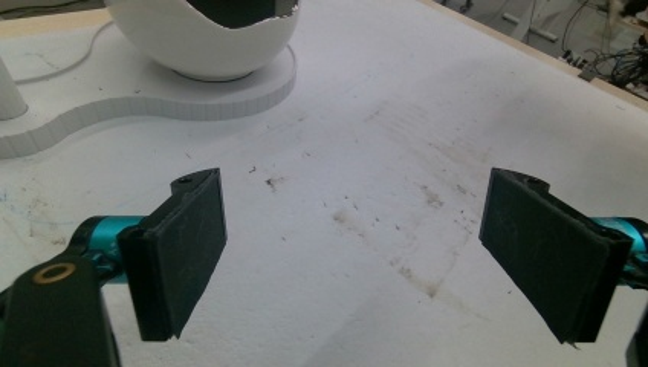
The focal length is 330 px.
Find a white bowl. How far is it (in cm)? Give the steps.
Pixel: (210, 51)
Opposite edges: (130, 40), (288, 40)
Span in pixels = 288 - 130 = 158 px
Physical span ≈ 11.0 cm
Depth = focal length · physical span / span in pixels = 330 · 11.0 / 158 = 23.0 cm
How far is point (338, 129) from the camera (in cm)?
27.7
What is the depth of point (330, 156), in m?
0.252
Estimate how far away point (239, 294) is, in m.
0.166
